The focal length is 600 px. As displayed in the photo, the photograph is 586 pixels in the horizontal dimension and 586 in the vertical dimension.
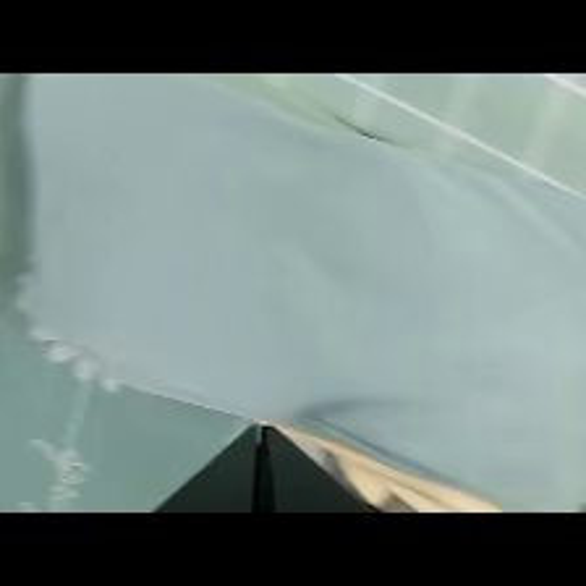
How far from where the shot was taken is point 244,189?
1.310 feet

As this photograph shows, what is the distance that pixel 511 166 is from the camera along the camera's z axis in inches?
15.68

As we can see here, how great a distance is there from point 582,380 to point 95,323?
35.4 cm

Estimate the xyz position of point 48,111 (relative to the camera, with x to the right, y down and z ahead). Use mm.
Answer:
(-135, -141, 395)

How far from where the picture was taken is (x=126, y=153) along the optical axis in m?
0.40

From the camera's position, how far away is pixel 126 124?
39.2 cm

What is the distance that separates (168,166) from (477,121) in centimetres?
20.4

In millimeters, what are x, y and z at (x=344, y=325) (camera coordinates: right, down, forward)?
(64, 0, 429)

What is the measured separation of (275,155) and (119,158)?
0.10 meters

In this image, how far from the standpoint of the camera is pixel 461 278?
413 millimetres

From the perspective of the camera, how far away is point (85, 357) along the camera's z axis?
1.437 feet

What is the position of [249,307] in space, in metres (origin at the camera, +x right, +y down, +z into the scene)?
(-0.003, -0.013, 0.422)

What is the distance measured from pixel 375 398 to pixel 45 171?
0.932 feet

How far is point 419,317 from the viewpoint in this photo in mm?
425

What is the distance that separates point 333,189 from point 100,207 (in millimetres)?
159

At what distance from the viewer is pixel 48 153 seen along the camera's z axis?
0.41 metres

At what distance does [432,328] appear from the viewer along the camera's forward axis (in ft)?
1.40

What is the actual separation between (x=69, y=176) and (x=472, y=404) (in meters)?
0.33
